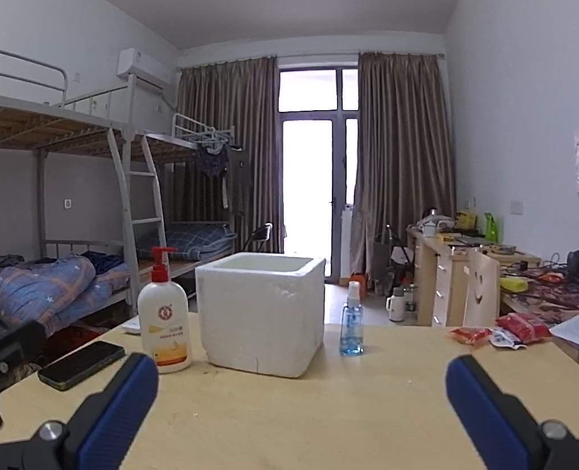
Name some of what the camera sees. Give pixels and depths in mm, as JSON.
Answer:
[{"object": "table", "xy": [329, 466], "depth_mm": 291}, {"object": "foam box", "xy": [260, 313], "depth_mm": 481}]

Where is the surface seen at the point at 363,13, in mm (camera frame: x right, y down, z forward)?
(781, -2441, 3163)

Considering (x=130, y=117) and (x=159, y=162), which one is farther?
(x=159, y=162)

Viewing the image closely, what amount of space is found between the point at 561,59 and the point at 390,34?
280.9cm

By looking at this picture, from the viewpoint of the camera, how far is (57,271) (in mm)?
1396

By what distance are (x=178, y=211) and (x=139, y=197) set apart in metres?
0.66

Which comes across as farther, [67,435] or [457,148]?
[457,148]

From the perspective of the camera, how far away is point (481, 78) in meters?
2.38

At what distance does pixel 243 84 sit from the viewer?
384.9cm

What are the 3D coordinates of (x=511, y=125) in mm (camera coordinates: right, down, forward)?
(1482, -769, 1906)

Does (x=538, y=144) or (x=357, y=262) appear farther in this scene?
(x=357, y=262)

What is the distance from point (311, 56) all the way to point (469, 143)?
207.9 cm

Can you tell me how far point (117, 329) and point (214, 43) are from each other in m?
4.28

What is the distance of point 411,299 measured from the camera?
2730mm

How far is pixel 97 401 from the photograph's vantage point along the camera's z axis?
0.08 m

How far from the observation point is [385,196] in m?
3.61

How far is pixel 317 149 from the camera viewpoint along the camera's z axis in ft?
12.93

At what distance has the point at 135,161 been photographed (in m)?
3.47
